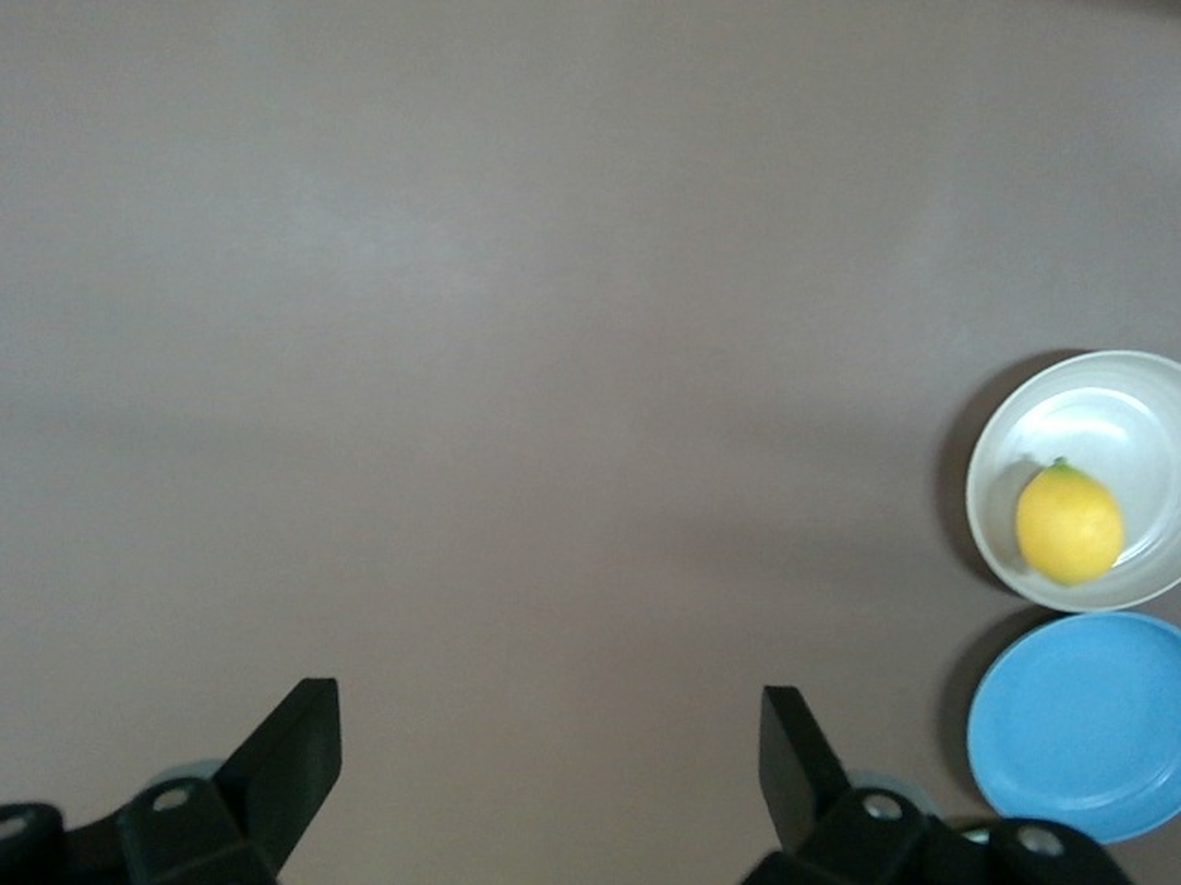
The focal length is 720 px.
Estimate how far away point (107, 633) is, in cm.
59.2
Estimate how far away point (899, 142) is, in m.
0.514
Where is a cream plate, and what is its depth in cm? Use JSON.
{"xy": [1108, 395], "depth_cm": 53.1}
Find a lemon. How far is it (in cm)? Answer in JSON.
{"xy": [1071, 526], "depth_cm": 49.3}
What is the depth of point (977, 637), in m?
0.573
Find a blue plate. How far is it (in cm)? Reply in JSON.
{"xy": [1082, 731], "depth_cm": 57.8}
